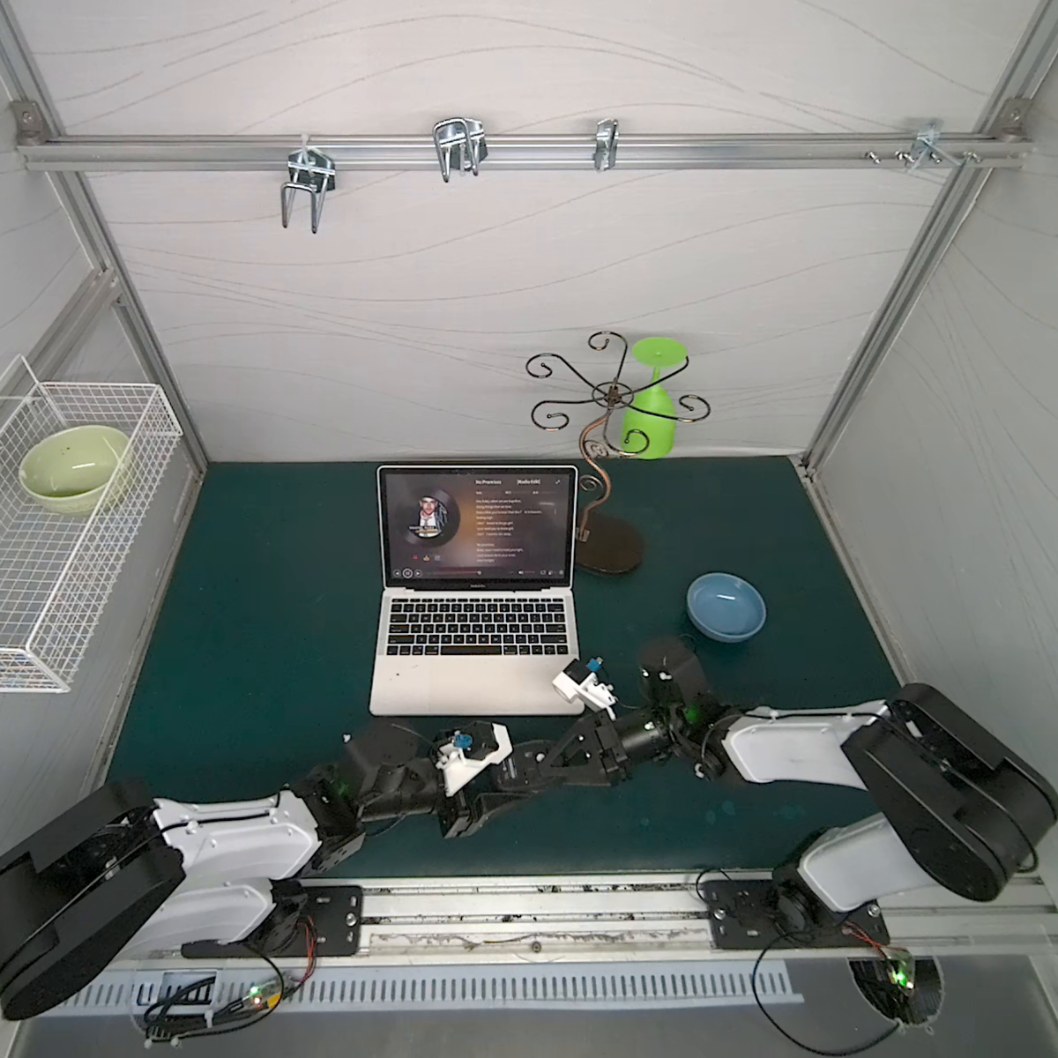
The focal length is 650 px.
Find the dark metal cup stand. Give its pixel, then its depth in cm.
(607, 545), 107.3 cm
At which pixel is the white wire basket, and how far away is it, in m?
(1, 566), 0.696 m
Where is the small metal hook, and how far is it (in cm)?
(605, 153), 79.6 cm
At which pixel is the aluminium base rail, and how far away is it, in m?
(493, 920), 0.764 m
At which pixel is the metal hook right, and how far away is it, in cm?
(930, 130), 78.0 cm
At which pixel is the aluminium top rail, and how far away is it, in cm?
(34, 149), 78.0 cm
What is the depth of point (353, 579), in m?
1.05
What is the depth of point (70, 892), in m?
0.45
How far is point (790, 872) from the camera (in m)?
0.66
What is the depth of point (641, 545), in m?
1.10
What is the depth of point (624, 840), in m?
0.80
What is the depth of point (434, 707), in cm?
92.1
